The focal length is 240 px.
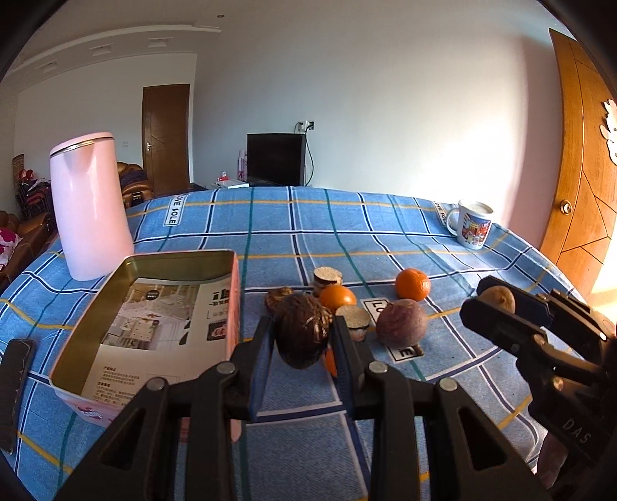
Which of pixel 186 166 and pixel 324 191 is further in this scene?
pixel 186 166

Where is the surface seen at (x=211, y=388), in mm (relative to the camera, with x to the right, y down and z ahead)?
(-30, 41, 66)

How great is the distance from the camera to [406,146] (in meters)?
1.157

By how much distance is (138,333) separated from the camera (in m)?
0.191

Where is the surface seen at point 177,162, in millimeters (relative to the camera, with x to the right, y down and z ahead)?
(-2271, -1843, 3588)

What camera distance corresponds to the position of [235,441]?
124 millimetres

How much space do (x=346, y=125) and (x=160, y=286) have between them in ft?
5.143

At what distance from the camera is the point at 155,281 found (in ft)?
0.854

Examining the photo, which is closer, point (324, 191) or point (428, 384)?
point (428, 384)

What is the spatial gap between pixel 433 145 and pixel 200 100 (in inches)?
144.84

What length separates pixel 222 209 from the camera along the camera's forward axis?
42.5 centimetres

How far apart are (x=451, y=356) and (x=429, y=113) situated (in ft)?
4.383

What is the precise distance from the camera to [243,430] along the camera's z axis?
0.433ft

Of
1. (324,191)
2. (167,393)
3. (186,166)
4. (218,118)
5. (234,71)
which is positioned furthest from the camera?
(186,166)

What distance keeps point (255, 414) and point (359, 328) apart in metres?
0.143

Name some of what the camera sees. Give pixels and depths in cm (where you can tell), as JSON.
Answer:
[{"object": "dark brown wrinkled fruit", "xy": [303, 333], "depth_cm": 10.2}, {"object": "purple fruit", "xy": [400, 323], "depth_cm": 18.4}, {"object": "wooden door", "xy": [579, 162]}, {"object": "printed mug", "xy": [472, 225], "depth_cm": 41.8}, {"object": "tall pink kettle", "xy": [91, 207]}, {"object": "open pink tin box", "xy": [154, 307], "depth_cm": 22.8}]

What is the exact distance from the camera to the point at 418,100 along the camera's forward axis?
976 mm

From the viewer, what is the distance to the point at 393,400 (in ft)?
0.199
